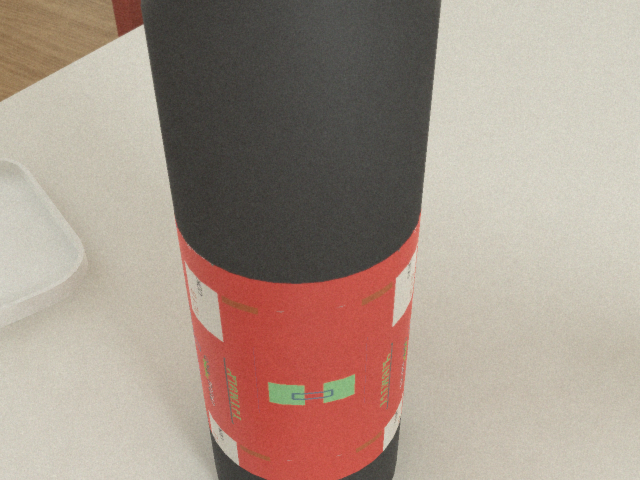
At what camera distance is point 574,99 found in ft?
2.071

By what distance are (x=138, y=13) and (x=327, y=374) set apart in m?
2.016

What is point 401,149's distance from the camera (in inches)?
9.40

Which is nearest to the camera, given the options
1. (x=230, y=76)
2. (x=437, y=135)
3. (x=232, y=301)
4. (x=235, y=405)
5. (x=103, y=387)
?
(x=230, y=76)

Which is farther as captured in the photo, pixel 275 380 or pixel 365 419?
pixel 365 419

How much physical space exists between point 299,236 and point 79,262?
0.886ft

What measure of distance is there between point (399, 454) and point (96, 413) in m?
0.154

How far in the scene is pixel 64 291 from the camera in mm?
467

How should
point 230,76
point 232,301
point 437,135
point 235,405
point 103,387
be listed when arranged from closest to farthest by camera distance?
point 230,76 → point 232,301 → point 235,405 → point 103,387 → point 437,135

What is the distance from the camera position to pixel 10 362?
433 millimetres

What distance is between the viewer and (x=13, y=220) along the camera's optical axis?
1.702ft

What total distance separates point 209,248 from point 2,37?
246.8 centimetres

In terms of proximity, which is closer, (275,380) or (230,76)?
(230,76)

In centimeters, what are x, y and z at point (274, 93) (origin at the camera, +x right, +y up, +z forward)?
(-1.2, 3.8, 21.0)

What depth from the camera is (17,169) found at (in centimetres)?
55.3

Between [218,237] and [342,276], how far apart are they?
0.041m

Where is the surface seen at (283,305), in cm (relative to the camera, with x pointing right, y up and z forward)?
(-1.2, -2.1, 26.2)

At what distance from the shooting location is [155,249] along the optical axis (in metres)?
0.501

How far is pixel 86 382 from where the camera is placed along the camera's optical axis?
1.386 ft

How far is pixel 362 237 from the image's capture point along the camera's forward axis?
250 mm

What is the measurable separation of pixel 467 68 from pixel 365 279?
0.449 m

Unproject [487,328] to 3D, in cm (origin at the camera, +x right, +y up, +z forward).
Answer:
(9.4, -4.9, 44.9)

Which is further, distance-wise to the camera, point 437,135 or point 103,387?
point 437,135
